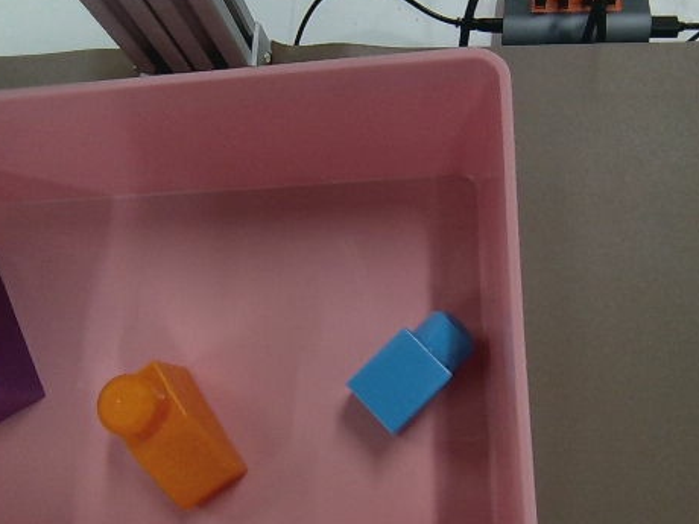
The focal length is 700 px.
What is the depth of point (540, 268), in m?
0.351
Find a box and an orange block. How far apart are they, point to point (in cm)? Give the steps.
Box: at (239, 225), depth ~ 37.7 cm
Orange block: at (154, 407), depth ~ 30.9 cm
Difference across the image ~ 9.0 cm
Depth difference = 37.7 - 30.9 = 6.8 cm
Straight-line distance = sqrt(difference across the image**2 + depth difference**2) = sqrt(9.0**2 + 6.8**2) = 11.3 cm
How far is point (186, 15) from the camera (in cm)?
32.8
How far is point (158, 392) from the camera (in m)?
0.314
